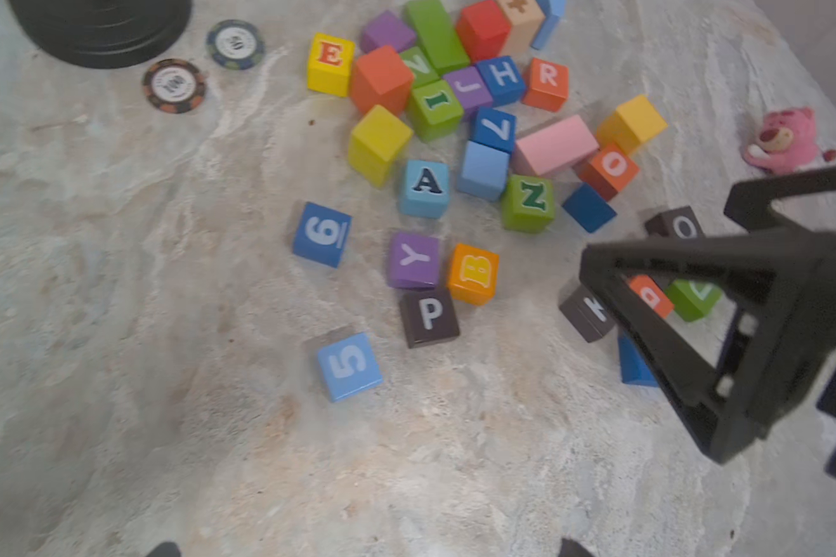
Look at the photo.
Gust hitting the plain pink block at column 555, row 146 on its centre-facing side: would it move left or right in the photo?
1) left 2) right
2
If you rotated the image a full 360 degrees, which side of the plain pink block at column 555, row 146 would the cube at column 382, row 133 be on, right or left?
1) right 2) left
2
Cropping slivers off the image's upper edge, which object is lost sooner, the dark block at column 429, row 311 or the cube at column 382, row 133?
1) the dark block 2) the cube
2
